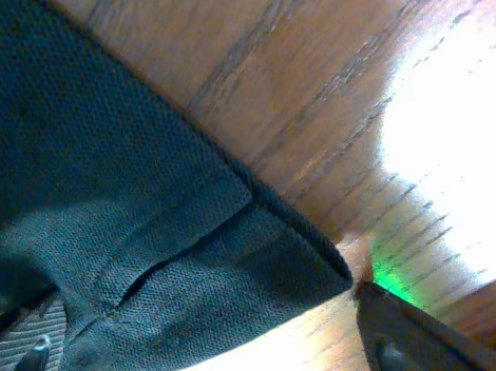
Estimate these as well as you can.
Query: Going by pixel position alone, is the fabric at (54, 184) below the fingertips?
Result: no
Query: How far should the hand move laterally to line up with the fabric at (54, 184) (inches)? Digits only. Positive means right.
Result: -1
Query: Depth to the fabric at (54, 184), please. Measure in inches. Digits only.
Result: 3
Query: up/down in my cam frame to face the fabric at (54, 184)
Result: up
